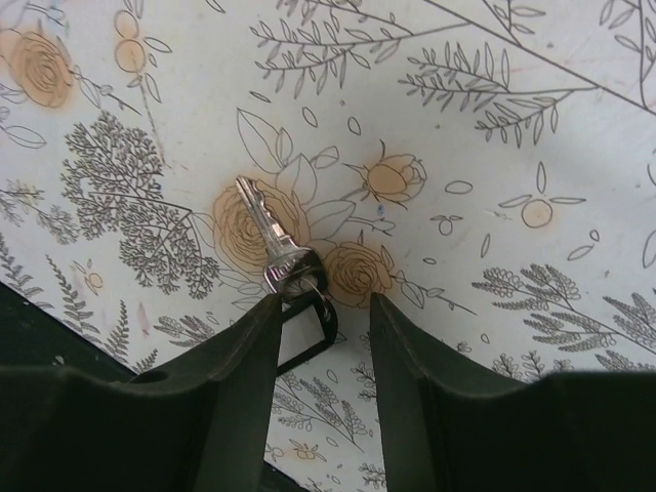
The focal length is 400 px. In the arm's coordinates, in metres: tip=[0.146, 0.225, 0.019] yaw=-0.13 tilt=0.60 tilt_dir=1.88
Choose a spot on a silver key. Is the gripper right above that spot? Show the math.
Silver key: pixel (290, 263)
Going straight down, the gripper lands at: (330, 292)
Gap right in the image: about -0.014 m
Gap up in the image: about 0.012 m
Image right, in the arm's axes = (cos(yaw), sin(yaw)) = (cos(-0.13), sin(-0.13)) = (0.992, -0.130)
Image up, in the arm's axes = (-sin(yaw), cos(yaw)) = (0.130, 0.992)
Move = gap right * image right + gap up * image up = -0.014 * (0.992, -0.130) + 0.012 * (0.130, 0.992) = (-0.012, 0.014) m
Target = tip + move = (0.146, 0.225) + (-0.012, 0.014) = (0.134, 0.239) m
Length of the move = sqrt((-0.012)^2 + 0.014^2) = 0.018 m
Lined up (within 0.02 m)? 0.018 < 0.02, so yes
